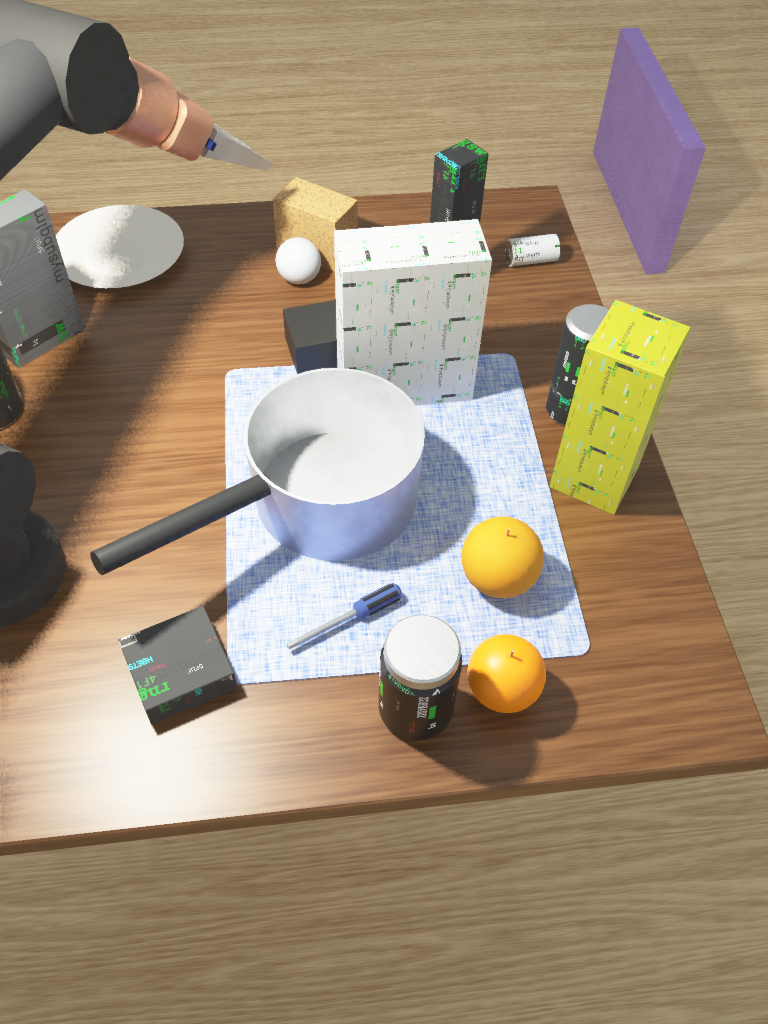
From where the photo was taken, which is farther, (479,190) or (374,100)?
(374,100)

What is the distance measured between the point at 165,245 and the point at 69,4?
2.191 m

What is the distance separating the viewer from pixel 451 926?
1341mm

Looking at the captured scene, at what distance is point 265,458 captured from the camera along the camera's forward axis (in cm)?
97.3

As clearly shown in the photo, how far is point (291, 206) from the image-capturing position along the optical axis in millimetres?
1136

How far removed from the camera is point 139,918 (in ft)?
4.391

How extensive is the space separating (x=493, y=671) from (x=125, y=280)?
675mm

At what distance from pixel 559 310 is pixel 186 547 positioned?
0.537 meters

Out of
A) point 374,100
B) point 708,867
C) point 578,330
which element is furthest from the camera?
point 374,100

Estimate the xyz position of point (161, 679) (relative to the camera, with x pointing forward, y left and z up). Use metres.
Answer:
(0.812, 0.191, -0.143)

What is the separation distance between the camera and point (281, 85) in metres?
2.638

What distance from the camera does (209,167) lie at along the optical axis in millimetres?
2402

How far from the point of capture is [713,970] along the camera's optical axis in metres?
1.314

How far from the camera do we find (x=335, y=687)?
0.844 metres

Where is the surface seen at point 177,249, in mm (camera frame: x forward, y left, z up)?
(1177, 256, 326)

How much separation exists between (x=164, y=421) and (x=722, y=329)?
1477 millimetres

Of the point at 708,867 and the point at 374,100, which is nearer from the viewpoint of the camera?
the point at 708,867
